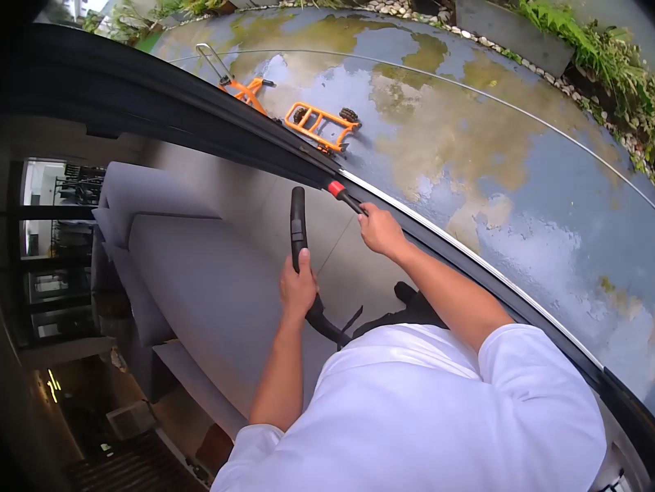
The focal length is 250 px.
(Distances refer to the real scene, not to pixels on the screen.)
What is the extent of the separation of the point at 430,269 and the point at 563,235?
4.910 feet

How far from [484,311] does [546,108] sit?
183.4cm

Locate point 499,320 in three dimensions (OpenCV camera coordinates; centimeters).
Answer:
(26.5, 11.4, 30.9)

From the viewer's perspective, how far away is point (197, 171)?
1682 mm

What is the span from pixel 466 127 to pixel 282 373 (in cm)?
166.3

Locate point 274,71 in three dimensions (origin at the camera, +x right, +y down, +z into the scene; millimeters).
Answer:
(-525, -1658, 1942)

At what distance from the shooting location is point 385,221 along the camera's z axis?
472mm

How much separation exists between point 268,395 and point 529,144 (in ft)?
6.182

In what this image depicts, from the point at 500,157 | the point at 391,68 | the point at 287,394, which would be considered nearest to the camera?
the point at 287,394

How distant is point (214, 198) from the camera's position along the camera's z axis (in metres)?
1.763

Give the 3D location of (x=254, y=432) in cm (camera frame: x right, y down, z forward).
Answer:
(-11.9, 28.8, 30.0)

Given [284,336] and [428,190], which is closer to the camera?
[284,336]

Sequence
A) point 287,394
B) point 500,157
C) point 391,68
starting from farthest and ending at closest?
1. point 391,68
2. point 500,157
3. point 287,394

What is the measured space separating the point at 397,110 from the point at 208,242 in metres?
1.598

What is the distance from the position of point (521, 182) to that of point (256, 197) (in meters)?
1.916

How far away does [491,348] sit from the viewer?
25.6cm

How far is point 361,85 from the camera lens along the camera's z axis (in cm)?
161.5

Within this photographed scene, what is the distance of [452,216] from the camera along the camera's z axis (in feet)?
4.492

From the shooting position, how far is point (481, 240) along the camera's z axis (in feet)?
4.236

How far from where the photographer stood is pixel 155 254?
1289 mm

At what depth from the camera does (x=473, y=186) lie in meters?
1.321

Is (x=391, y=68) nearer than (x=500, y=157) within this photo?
No
